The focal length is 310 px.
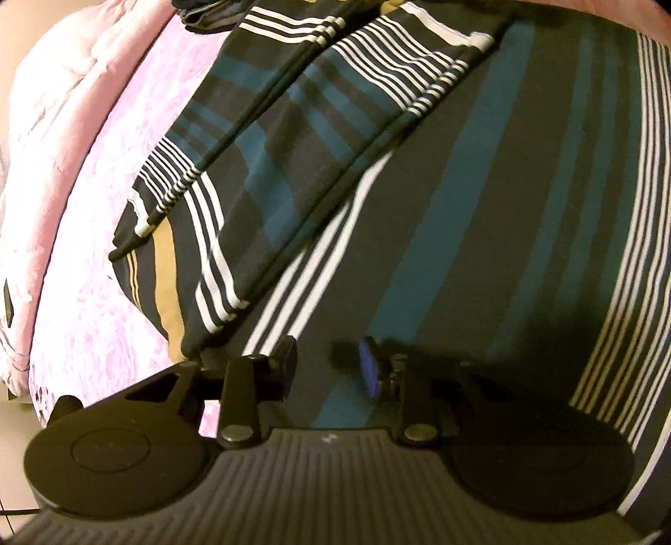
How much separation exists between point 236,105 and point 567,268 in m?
0.35

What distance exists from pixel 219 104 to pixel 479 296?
0.35m

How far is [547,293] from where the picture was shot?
147mm

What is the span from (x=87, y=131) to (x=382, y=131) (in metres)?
0.81

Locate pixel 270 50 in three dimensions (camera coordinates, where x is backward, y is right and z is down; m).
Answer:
(-0.300, -0.073, -0.267)

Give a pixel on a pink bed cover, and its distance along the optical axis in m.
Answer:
(97, 234), 0.438 m

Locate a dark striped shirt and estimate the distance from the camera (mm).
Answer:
[482, 201], 174 mm

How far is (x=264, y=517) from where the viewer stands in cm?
3.9

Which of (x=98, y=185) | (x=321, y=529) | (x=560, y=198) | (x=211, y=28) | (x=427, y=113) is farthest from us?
(x=98, y=185)

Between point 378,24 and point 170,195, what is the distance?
0.958ft

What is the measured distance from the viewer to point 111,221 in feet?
1.37

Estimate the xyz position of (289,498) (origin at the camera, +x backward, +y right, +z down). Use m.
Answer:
(-0.044, -0.007, 0.039)

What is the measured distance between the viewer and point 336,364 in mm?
197

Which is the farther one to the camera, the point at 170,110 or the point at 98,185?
the point at 98,185

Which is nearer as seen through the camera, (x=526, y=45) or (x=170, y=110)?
(x=526, y=45)

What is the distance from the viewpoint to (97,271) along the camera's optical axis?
40.9cm

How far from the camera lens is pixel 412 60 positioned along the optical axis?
0.21 meters

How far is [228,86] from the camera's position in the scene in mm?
323

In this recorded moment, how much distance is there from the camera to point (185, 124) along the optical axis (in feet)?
1.13
